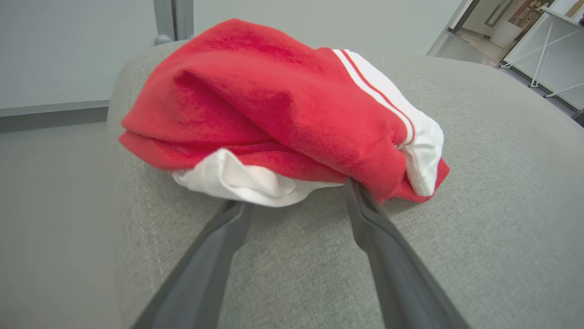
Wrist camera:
the seat at (478, 160) vs the surface at (517, 243) nearer - The surface at (517, 243)
distance between the surface at (46, 290) and the surface at (348, 309) - 504 millimeters
nearer item, the surface at (427, 240) vs the surface at (90, 81) - The surface at (427, 240)
